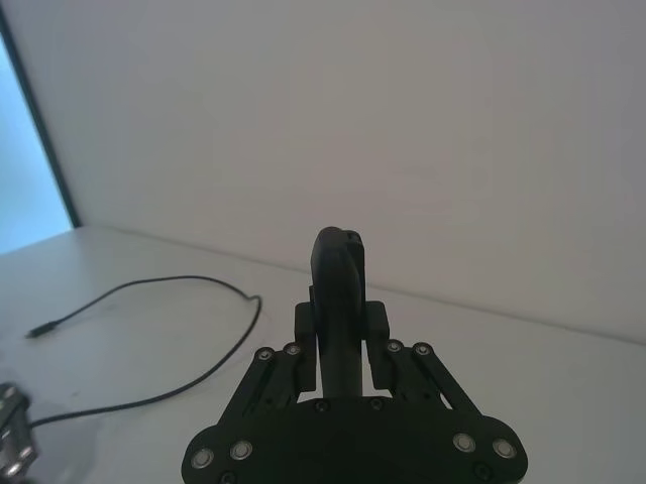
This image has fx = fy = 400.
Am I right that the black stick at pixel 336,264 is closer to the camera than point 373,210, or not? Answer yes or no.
yes
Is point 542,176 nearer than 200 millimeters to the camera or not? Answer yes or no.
no
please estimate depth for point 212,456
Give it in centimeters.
9.9 centimeters
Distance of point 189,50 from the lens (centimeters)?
60.1 centimeters
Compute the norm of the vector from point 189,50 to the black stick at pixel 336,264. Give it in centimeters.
58.3 centimeters
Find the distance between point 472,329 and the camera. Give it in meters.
0.468 meters
